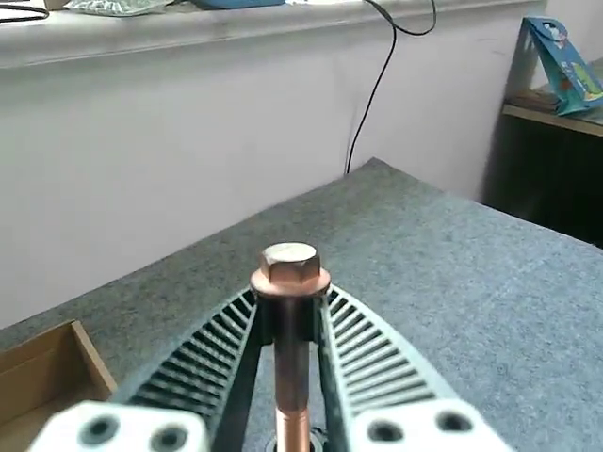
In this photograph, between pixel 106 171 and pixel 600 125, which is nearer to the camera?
pixel 106 171

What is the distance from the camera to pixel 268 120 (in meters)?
0.521

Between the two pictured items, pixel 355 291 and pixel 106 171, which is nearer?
pixel 106 171

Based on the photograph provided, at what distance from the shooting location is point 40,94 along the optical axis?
1.120 feet

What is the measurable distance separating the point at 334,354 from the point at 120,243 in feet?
1.333

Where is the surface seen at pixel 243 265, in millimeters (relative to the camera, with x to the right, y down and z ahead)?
(-67, 46, 492)

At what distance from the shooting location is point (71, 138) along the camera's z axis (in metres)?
0.372

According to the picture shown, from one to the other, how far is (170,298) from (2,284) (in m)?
0.147

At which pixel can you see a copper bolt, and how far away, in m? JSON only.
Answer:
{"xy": [289, 282], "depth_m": 0.111}

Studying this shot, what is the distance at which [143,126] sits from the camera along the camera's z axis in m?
0.413

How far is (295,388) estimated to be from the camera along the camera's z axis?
0.120 meters

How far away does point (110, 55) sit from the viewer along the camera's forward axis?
0.342 meters

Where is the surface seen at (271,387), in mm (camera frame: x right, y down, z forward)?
(-24, 135, 356)

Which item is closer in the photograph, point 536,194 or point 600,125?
point 600,125

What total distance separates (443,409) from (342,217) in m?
0.508

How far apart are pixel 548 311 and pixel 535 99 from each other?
789 millimetres

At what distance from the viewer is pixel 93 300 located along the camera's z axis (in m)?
0.440

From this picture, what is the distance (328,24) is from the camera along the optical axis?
501mm
